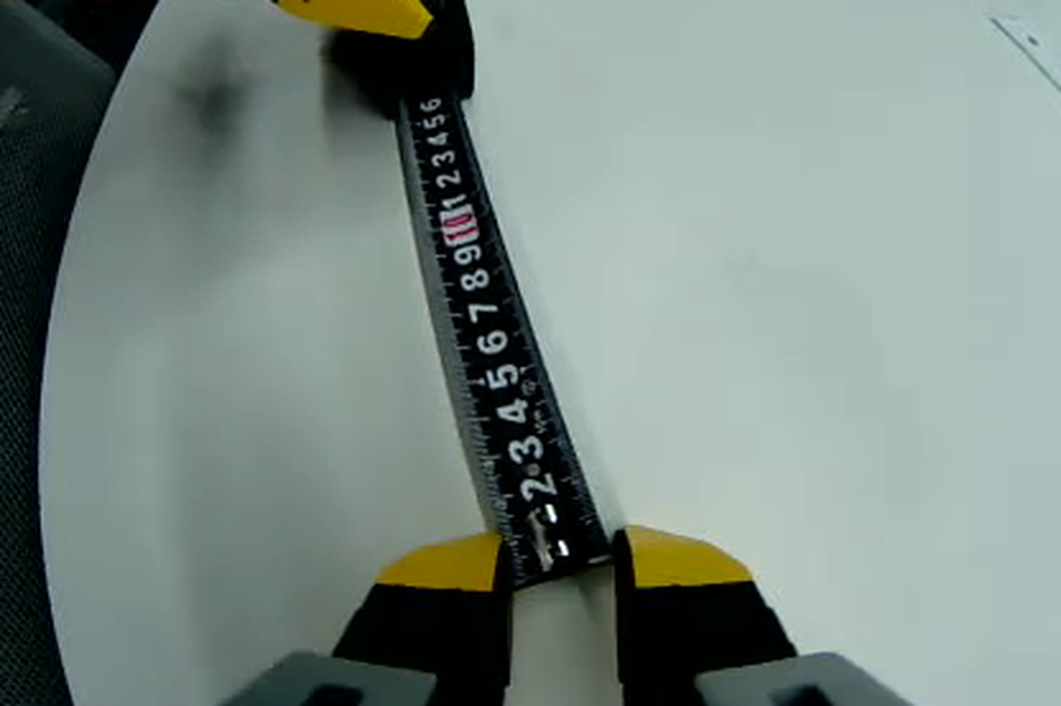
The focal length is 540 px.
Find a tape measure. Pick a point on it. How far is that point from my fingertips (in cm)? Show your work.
Where the fingertips would meet: at (584, 525), depth ≈ 12.5 cm
Tape measure: at (511, 424), depth ≈ 12.8 cm
Forward = object depth - fingertip depth = 12.8 - 12.5 = 0.3 cm
Right of the fingertips ≈ -1.8 cm
Down from the fingertips ≈ -2.6 cm
Distance = √(forward² + right² + down²) = √(0.3² + (-1.8)² + (-2.6)²) = 3.2 cm
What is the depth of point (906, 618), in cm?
10.8
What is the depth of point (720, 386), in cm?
14.6
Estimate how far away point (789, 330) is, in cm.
15.4
